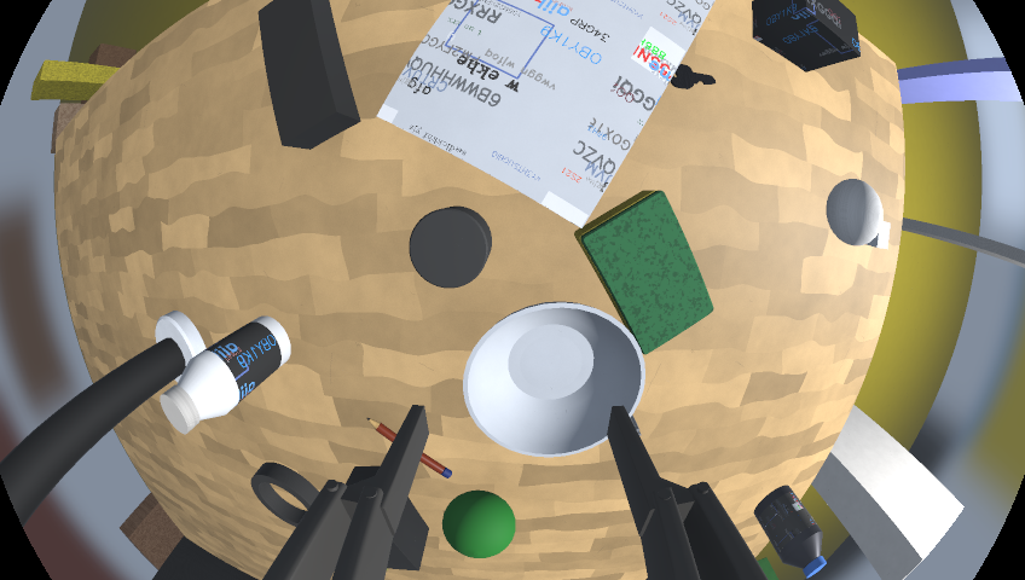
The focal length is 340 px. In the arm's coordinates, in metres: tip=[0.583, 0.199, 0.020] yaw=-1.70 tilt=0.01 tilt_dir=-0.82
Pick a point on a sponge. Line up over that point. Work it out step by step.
Sponge: at (647, 268)
Spot straight below the gripper: (517, 342)
Error right in the image ≈ 0.078 m
Error up in the image ≈ 0.059 m
Image right, in the arm's axes = (cos(yaw), sin(yaw)) = (cos(-1.70), sin(-1.70)) = (-0.129, -0.992)
Image up, in the arm's axes = (-sin(yaw), cos(yaw)) = (0.992, -0.129)
Move = error right · image right + error up · image up = 0.078 · (-0.129, -0.992) + 0.059 · (0.992, -0.129) = (0.048, -0.085) m
Target = tip + move = (0.583, 0.199) + (0.048, -0.085) = (0.631, 0.114) m
Distance to move = √(0.048² + (-0.085)²) = 0.098 m
Lined up already (within 0.02 m)? 0.098 ≥ 0.02, so no
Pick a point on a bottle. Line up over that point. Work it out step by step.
Bottle: at (226, 373)
Spot straight below the gripper: (517, 342)
Error right in the image ≈ -0.195 m
Error up in the image ≈ 0.001 m
Image right, in the arm's axes = (cos(yaw), sin(yaw)) = (cos(-1.70), sin(-1.70)) = (-0.129, -0.992)
Image up, in the arm's axes = (-sin(yaw), cos(yaw)) = (0.992, -0.129)
Move = error right · image right + error up · image up = -0.195 · (-0.129, -0.992) + 0.001 · (0.992, -0.129) = (0.026, 0.193) m
Target = tip + move = (0.583, 0.199) + (0.026, 0.193) = (0.609, 0.392) m
Distance to move = √(0.026² + 0.193²) = 0.195 m
Lined up already (within 0.02 m)? 0.195 ≥ 0.02, so no
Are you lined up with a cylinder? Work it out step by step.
Cylinder: at (450, 247)
Spot straight below the gripper: (517, 342)
Error right in the image ≈ -0.038 m
Error up in the image ≈ 0.072 m
Image right, in the arm's axes = (cos(yaw), sin(yaw)) = (cos(-1.70), sin(-1.70)) = (-0.129, -0.992)
Image up, in the arm's axes = (-sin(yaw), cos(yaw)) = (0.992, -0.129)
Move = error right · image right + error up · image up = -0.038 · (-0.129, -0.992) + 0.072 · (0.992, -0.129) = (0.076, 0.028) m
Target = tip + move = (0.583, 0.199) + (0.076, 0.028) = (0.659, 0.227) m
Distance to move = √(0.076² + 0.028²) = 0.081 m
Lined up (within 0.02 m)? 0.081 ≥ 0.02, so no
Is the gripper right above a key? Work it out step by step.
Key: at (689, 77)
Spot straight below the gripper: (517, 342)
Error right in the image ≈ 0.120 m
Error up in the image ≈ 0.190 m
Image right, in the arm's axes = (cos(yaw), sin(yaw)) = (cos(-1.70), sin(-1.70)) = (-0.129, -0.992)
Image up, in the arm's axes = (-sin(yaw), cos(yaw)) = (0.992, -0.129)
Move = error right · image right + error up · image up = 0.120 · (-0.129, -0.992) + 0.190 · (0.992, -0.129) = (0.173, -0.144) m
Target = tip + move = (0.583, 0.199) + (0.173, -0.144) = (0.756, 0.055) m
Distance to move = √(0.173² + (-0.144)²) = 0.225 m
Lined up (within 0.02 m)? 0.225 ≥ 0.02, so no
